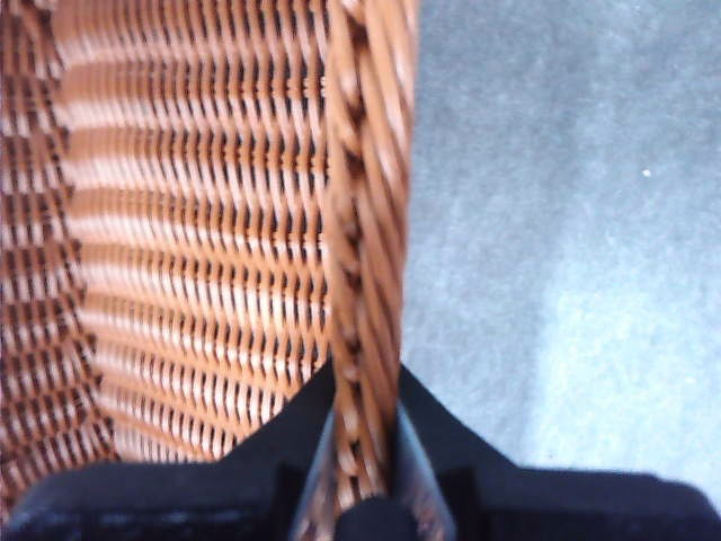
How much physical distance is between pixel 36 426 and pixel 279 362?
0.383 feet

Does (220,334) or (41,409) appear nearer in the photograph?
(220,334)

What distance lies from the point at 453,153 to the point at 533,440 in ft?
0.346

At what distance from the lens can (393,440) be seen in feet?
0.307

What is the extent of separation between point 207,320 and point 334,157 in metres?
0.113

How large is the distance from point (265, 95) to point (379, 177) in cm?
8.3

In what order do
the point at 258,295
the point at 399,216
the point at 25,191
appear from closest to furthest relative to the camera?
the point at 399,216, the point at 258,295, the point at 25,191

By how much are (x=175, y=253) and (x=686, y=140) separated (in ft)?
0.546

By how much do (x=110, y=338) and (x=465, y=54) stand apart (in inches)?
6.75

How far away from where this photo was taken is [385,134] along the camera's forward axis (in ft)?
0.287

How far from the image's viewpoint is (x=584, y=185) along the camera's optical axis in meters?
0.153

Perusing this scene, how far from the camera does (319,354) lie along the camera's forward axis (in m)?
0.170

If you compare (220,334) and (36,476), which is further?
(36,476)

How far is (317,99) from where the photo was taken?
151 millimetres

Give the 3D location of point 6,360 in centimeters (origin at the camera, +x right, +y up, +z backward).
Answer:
(-14.4, -3.6, -20.2)

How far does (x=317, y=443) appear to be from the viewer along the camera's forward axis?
8.4 cm

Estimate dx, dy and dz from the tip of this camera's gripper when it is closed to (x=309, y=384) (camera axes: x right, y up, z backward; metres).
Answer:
(-0.013, 0.001, 0.026)

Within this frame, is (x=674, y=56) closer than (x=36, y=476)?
Yes

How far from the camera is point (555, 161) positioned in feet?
0.504

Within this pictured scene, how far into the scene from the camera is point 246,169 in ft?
0.538

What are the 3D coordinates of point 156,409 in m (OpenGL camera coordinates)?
(-0.085, -0.056, -0.203)

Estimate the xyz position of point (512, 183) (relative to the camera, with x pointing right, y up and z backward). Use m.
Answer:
(0.045, 0.027, -0.159)

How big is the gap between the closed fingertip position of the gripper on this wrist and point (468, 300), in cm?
5.5

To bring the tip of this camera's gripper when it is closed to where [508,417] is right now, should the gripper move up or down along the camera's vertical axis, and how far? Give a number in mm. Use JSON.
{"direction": "down", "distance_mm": 28}

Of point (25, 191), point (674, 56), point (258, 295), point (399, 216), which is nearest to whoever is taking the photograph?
point (399, 216)

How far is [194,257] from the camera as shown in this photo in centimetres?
18.1

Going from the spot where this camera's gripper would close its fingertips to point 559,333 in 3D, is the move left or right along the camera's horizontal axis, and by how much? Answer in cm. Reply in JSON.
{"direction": "right", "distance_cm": 6.3}
